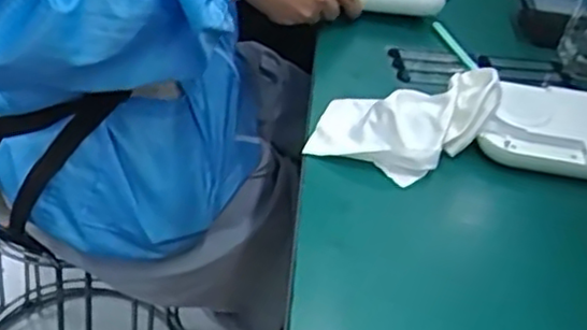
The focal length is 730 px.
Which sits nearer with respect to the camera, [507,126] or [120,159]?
[507,126]

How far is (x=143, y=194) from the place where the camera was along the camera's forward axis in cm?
71.5

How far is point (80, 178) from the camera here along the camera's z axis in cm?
69.7

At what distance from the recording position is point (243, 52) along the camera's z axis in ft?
2.954

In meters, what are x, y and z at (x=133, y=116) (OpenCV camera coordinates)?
(-0.157, -0.048, 0.709)

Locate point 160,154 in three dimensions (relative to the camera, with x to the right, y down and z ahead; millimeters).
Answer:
(-132, -11, 719)

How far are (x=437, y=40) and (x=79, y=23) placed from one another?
1.054ft

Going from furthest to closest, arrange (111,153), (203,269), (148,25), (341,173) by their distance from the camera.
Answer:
1. (203,269)
2. (111,153)
3. (148,25)
4. (341,173)

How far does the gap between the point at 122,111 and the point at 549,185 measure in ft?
1.304

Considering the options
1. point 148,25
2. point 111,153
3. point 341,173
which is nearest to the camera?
point 341,173

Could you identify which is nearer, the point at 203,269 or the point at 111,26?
the point at 111,26

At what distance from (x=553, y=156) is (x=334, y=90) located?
17.0 cm

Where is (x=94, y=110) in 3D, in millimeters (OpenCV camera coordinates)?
(-197, -54, 710)

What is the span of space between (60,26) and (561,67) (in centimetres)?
44.2

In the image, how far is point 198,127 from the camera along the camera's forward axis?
0.741m

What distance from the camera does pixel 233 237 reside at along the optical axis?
0.788m

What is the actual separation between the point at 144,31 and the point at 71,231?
0.777ft

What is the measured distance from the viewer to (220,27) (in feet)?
1.935

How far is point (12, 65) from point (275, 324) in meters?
0.514

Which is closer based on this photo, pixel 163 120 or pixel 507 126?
pixel 507 126

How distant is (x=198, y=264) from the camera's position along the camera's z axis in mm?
783

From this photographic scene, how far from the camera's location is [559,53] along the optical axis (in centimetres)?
68.1

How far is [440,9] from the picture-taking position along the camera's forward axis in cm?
68.7
